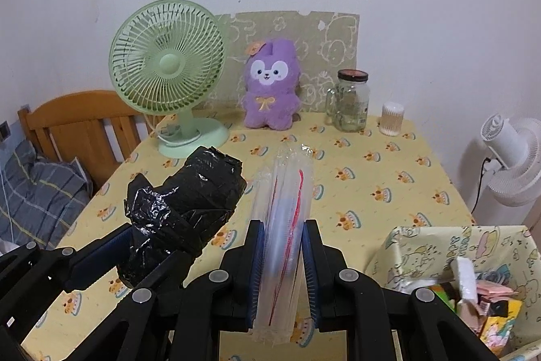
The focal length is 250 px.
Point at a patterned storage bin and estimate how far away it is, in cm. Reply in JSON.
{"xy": [466, 244], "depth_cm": 20.1}
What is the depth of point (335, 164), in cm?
46.8
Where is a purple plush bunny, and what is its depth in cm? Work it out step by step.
Pixel: (270, 86)
Edge pixels: (246, 84), (298, 84)
Span in the image = 298 − 246 = 52 px
Physical span ≈ 12.3 cm
Distance = focal length × physical span / span in the image = 250 × 12.3 / 52 = 59.1 cm
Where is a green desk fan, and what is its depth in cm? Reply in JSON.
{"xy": [168, 66], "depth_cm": 35.4}
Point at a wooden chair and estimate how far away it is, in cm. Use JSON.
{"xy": [77, 127], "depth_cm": 72.2}
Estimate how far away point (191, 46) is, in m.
0.366
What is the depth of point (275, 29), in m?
0.561
